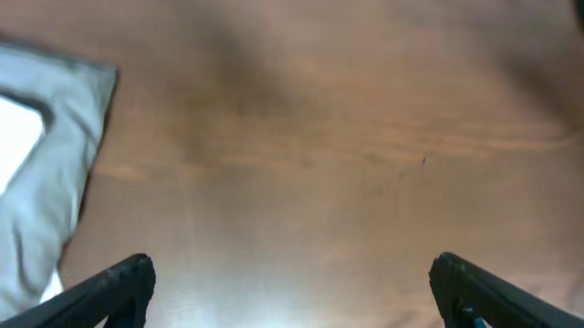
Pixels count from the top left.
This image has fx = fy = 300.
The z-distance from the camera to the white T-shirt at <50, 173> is 247 millimeters.
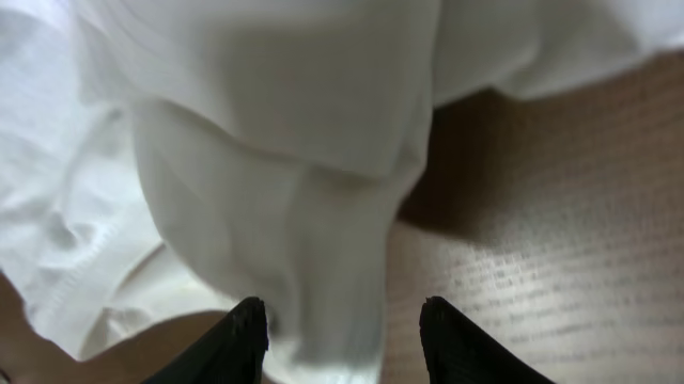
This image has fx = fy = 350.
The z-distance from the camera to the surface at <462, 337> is 69 millimeters.
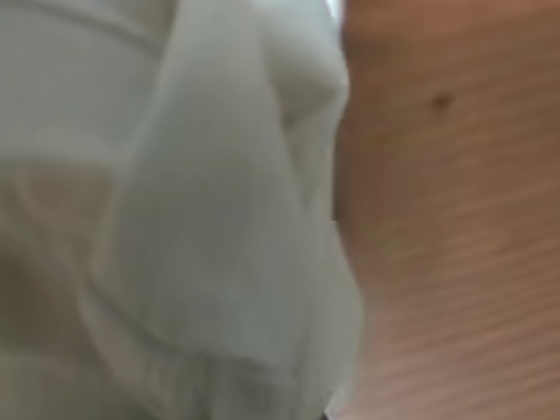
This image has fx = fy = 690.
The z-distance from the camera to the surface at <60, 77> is 159 millimeters.
